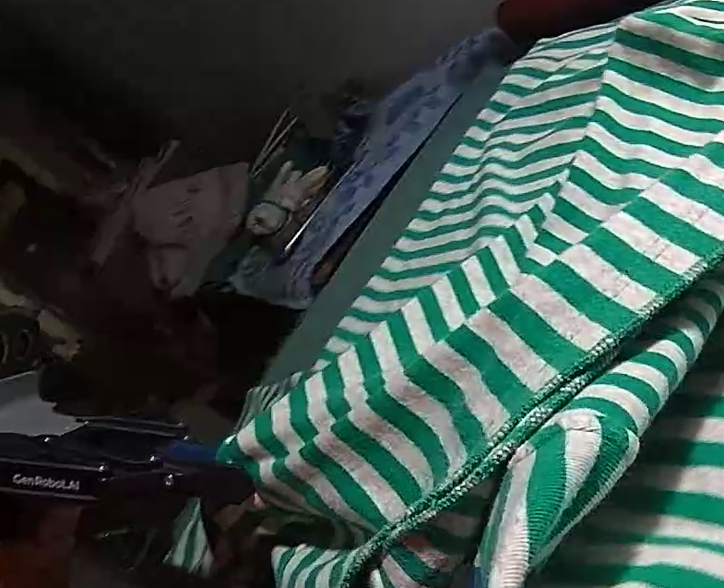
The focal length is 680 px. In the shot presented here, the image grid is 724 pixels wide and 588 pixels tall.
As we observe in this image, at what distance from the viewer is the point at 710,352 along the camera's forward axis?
0.728 feet

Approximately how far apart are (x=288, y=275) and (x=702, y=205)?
68.5cm

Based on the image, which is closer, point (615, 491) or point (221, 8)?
point (615, 491)

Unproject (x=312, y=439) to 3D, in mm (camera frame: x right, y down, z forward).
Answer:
(-20, 56, 266)

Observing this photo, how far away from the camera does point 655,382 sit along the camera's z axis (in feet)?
0.582

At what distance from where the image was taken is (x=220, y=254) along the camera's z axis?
128.6 cm

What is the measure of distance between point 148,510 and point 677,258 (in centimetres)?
24.1

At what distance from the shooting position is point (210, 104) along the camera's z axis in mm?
1752

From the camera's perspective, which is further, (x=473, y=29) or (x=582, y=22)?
(x=473, y=29)

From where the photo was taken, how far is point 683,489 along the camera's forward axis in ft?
0.642

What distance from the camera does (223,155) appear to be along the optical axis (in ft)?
6.273

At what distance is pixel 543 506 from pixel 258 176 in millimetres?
1243

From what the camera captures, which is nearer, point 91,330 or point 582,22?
point 582,22

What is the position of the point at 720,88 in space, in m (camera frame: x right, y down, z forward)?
(0.162, -0.104, 0.283)

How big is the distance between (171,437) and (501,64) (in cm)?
50.7

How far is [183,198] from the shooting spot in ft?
4.741

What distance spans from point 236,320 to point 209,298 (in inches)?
2.80

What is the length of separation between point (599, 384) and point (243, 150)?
5.774 feet

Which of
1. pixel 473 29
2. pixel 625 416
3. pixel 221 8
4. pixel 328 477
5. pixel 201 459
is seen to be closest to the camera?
pixel 625 416

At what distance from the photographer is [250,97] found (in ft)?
5.259

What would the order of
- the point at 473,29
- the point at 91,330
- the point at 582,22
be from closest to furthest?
the point at 582,22 → the point at 473,29 → the point at 91,330

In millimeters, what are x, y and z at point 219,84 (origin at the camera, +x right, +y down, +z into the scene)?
(-364, -524, 1639)

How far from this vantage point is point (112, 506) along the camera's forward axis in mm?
282
